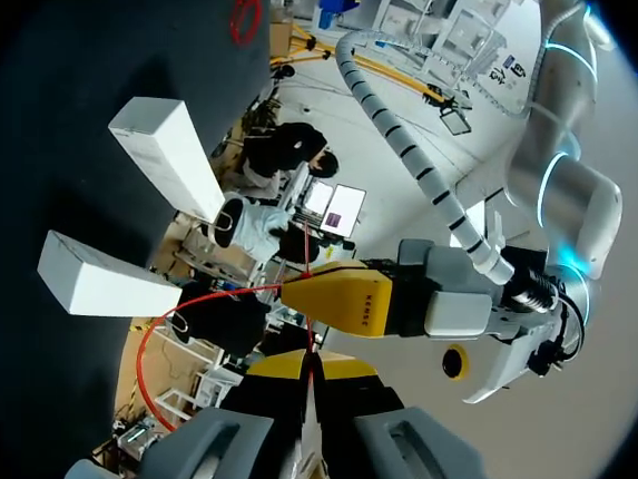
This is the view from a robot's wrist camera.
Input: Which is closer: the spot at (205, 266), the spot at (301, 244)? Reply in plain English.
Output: The spot at (301, 244) sits closer.
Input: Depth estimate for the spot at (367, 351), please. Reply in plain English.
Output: Around 351 centimeters.
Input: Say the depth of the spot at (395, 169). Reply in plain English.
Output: Roughly 308 centimeters from the viewpoint.
